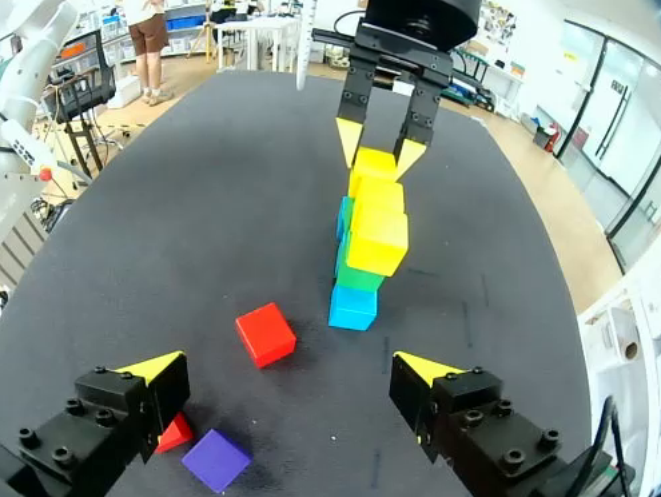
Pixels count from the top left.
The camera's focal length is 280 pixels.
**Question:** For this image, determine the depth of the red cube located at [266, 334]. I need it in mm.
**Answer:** Approximately 171 millimetres.

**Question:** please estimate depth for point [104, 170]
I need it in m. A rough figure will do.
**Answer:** Close to 0.29 metres.

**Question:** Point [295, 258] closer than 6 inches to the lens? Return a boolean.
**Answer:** False

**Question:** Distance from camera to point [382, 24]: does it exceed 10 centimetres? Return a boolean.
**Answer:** True

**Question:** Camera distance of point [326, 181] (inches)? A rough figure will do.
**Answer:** I'd estimate 13 inches.

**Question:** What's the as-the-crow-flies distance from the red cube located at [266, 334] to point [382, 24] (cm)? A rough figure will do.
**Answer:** Close to 23 centimetres.

